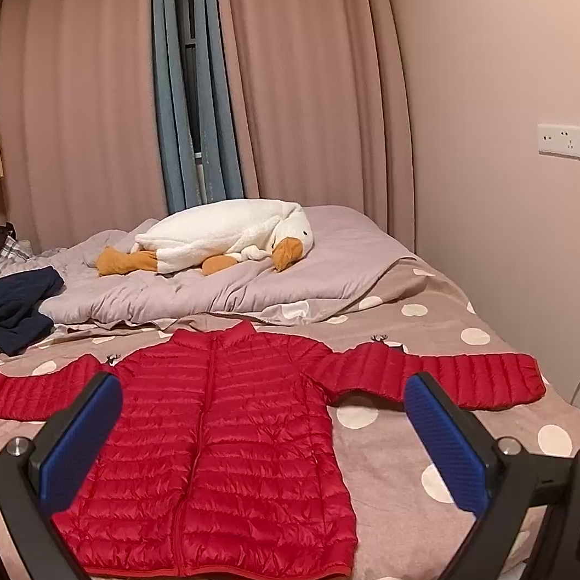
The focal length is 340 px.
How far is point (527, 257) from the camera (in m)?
0.871
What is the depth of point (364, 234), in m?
1.208
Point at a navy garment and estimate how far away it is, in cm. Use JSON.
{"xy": [8, 319], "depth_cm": 80.2}
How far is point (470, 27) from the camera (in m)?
0.817
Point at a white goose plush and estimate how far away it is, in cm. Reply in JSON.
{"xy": [218, 235], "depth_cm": 102.0}
